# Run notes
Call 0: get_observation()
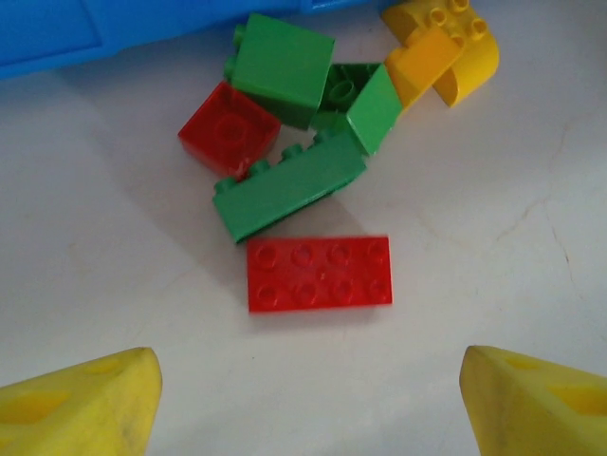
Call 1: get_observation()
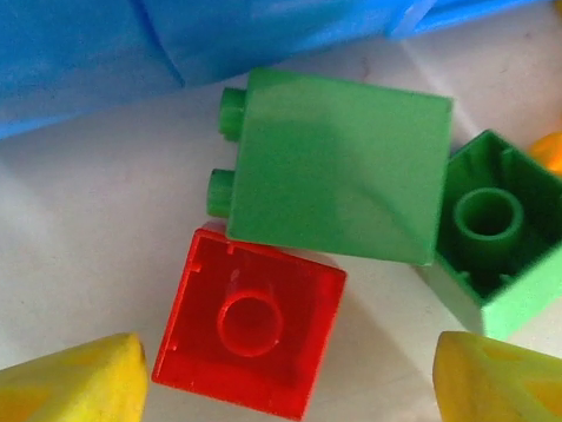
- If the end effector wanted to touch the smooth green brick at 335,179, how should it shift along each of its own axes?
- The fingertips need to go 0.008 m to the right, 0.036 m up and 0.007 m forward.
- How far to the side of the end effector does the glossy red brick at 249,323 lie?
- 0.008 m to the left.
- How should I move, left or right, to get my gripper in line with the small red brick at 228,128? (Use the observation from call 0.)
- Should be left.
